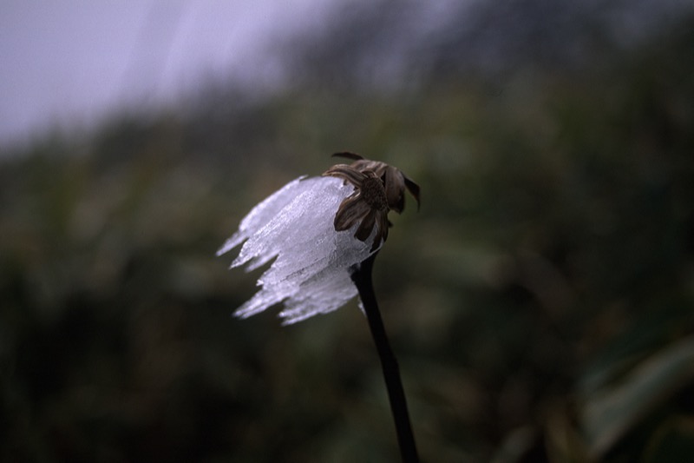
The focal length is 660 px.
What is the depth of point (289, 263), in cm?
13.6
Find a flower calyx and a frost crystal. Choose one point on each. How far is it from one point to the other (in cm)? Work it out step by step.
Flower calyx: pixel (370, 196), depth ≈ 13.2 cm
Frost crystal: pixel (300, 249), depth ≈ 13.6 cm
Gap across the image ≈ 1.8 cm
Depth gap = 13.6 − 13.2 = 0.4 cm
Straight-line distance = √(gap across the image² + depth gap²) = √(1.8² + 0.4²) = 1.8 cm
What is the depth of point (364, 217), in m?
0.131
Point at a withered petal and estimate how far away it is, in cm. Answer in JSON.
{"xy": [395, 188], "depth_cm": 13.5}
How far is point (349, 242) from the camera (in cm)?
13.6
